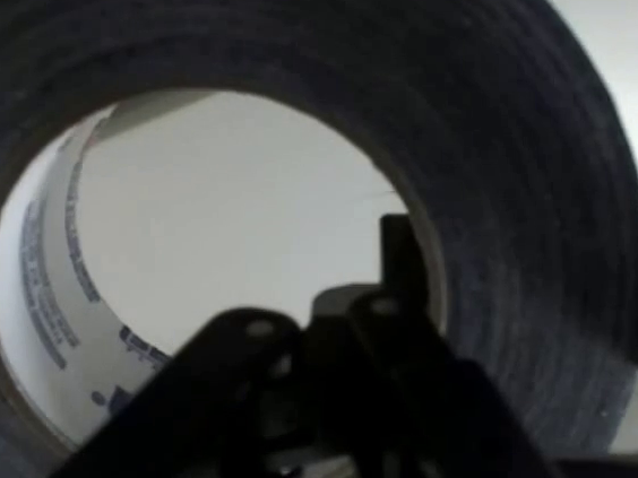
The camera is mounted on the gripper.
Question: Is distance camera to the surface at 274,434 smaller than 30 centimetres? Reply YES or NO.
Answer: YES.

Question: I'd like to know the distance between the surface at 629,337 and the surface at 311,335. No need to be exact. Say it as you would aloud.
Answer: Six centimetres.

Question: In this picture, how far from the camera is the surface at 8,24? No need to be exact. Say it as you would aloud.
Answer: Thirteen centimetres.

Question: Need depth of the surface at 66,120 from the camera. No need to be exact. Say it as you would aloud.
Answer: Thirteen centimetres.

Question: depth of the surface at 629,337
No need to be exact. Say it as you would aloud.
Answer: Fourteen centimetres.

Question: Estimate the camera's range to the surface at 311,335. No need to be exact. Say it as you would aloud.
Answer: Thirteen centimetres.

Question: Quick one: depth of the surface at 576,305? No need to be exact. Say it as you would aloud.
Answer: Fourteen centimetres.

